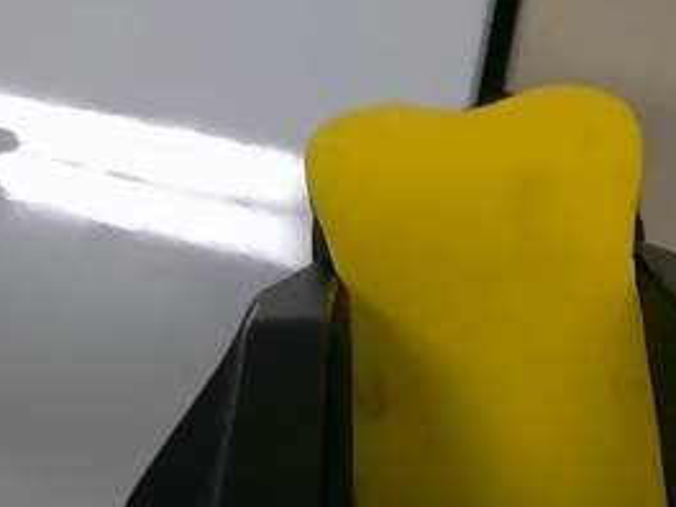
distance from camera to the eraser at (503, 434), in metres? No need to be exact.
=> About 0.09 m from the camera.
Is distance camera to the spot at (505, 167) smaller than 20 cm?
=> Yes
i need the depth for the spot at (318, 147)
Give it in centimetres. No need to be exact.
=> That's 10 cm.
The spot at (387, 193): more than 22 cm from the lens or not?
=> No
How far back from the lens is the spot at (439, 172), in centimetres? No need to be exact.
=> The depth is 10 cm.
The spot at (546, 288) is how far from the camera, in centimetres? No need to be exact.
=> Estimated at 9 cm.
